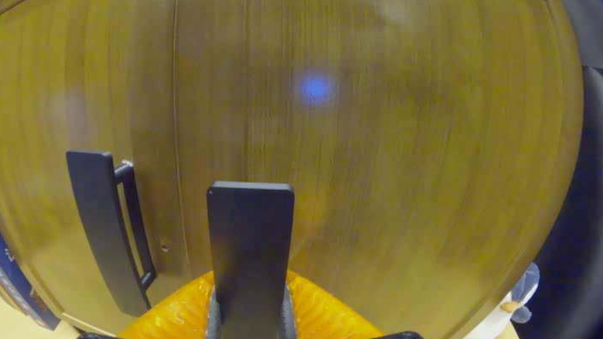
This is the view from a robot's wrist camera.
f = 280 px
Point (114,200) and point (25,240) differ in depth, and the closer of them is point (114,200).
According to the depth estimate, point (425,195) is 0.143 meters from the camera.
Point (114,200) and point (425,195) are 0.165 meters apart.
